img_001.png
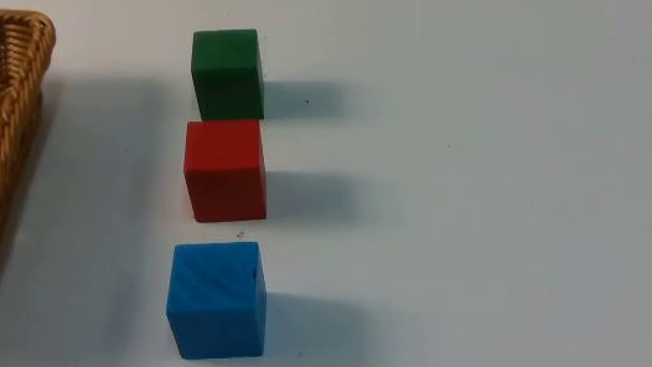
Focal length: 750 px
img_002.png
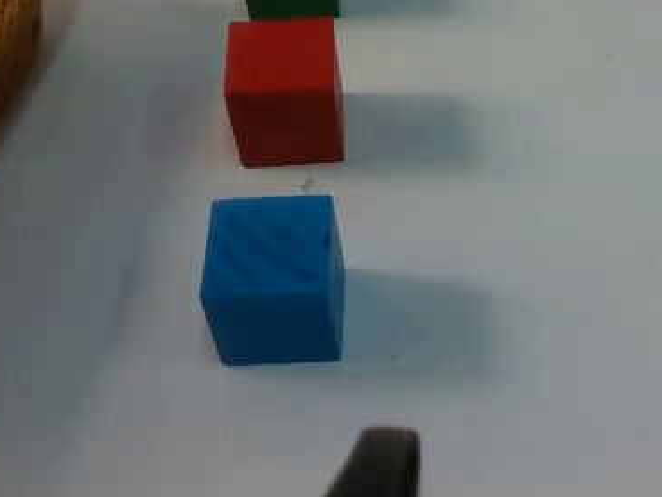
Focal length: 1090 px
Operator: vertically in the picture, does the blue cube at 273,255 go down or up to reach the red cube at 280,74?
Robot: up
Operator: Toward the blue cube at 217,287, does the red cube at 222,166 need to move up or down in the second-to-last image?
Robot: down
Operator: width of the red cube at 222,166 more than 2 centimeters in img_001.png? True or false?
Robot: true
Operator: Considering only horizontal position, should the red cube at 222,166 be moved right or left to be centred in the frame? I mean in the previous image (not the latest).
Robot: right
